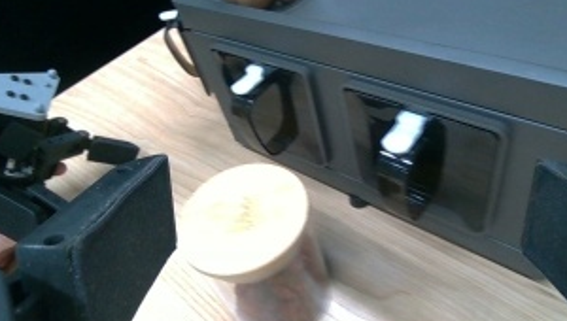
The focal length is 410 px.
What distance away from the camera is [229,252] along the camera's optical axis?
19.2 cm

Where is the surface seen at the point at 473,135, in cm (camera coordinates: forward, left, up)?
(17.4, -8.3, 1.1)

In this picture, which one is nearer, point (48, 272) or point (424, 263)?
point (48, 272)

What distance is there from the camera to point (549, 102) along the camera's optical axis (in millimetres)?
145

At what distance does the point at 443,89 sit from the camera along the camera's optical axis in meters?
0.17

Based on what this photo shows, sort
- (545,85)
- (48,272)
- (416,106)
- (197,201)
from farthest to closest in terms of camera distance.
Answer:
(197,201)
(416,106)
(545,85)
(48,272)

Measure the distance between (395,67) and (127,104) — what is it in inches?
14.38

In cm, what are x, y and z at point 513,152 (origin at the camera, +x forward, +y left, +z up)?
(17.1, -10.0, 0.4)

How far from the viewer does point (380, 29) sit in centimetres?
22.5

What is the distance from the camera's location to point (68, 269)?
0.208 ft

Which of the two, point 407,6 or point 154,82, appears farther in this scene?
point 154,82

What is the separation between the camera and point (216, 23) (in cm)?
25.8

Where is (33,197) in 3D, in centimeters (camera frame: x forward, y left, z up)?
(28.2, 16.5, -2.4)

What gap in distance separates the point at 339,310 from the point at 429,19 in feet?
0.58

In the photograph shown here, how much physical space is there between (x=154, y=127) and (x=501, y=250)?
33.6 centimetres

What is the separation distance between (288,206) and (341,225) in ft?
0.32

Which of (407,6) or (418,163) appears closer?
(418,163)

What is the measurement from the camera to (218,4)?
0.25 m

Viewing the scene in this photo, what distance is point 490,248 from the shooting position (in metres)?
0.23

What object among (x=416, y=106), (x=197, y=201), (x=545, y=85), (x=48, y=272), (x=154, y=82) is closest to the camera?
(x=48, y=272)

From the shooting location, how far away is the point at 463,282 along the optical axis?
0.24 m

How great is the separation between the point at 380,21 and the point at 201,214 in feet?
0.48
